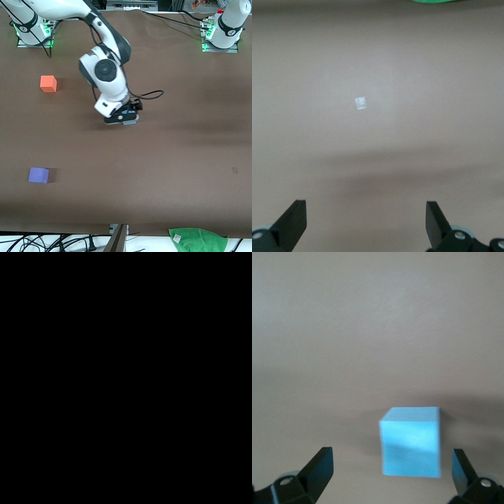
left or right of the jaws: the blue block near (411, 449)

right

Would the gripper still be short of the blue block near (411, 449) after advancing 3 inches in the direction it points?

no

